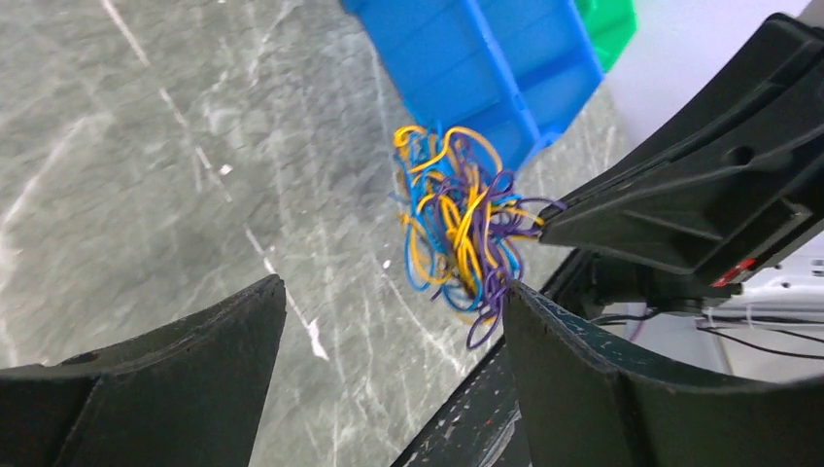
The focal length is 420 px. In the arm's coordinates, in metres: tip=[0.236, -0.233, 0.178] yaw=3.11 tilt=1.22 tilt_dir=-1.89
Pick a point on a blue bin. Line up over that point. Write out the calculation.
Blue bin: at (490, 60)
Going straight down, the gripper lands at: (248, 306)
Error right in the image ≈ 0.115 m
Error up in the image ≈ 0.172 m
Image right, in the arm's axes = (cos(yaw), sin(yaw)) = (cos(3.11), sin(3.11)) = (-1.000, 0.032)
Image up, in the arm's axes = (-sin(yaw), cos(yaw)) = (-0.032, -1.000)
Move = error right × image right + error up × image up = 0.115 × (-1.000, 0.032) + 0.172 × (-0.032, -1.000) = (-0.121, -0.168) m
New position = tip + move = (0.236, -0.233) + (-0.121, -0.168) = (0.115, -0.401) m
Length of the move = √((-0.121)² + (-0.168)²) = 0.207 m
Lined up before the move (within 0.02 m)? 0.207 ≥ 0.02, so no
